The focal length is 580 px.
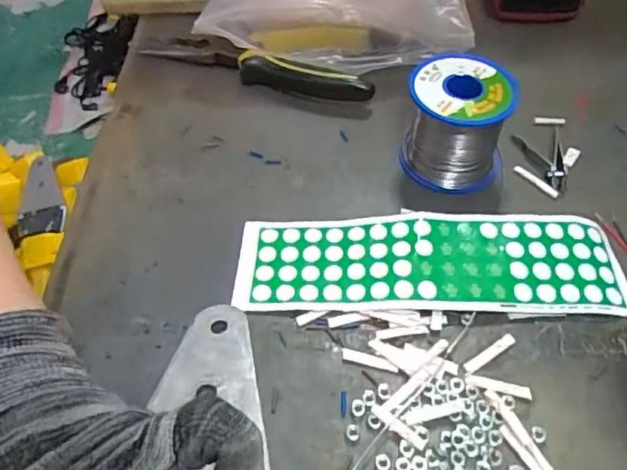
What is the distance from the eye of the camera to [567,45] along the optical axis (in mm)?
475

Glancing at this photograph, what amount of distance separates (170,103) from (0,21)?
192.6 cm

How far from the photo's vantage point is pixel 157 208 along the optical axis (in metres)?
0.372

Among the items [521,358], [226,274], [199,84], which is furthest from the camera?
[199,84]

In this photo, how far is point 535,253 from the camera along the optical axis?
1.091 ft

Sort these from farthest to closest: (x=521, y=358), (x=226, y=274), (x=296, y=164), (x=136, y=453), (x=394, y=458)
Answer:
(x=296, y=164), (x=226, y=274), (x=521, y=358), (x=394, y=458), (x=136, y=453)

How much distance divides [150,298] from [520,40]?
0.366 metres

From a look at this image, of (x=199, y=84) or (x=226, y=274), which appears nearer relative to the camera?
(x=226, y=274)

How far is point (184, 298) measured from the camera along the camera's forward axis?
0.333 metres

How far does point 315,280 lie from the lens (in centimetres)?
33.3

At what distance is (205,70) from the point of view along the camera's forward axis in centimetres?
45.3

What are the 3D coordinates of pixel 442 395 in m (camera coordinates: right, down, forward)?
(0.063, 0.076, 0.291)

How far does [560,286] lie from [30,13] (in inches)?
83.54

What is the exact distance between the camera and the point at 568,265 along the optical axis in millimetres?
328

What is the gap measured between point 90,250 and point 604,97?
38.6cm

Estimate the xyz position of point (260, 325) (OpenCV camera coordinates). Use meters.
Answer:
(-0.028, 0.046, 0.321)

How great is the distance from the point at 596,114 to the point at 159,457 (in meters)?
0.379

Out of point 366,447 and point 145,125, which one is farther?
point 145,125

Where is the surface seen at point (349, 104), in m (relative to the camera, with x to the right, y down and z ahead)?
(0.027, -0.097, 0.421)

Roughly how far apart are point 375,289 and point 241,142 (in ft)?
0.488

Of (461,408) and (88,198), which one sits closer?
(461,408)

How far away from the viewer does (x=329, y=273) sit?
335mm

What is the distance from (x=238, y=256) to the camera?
351mm
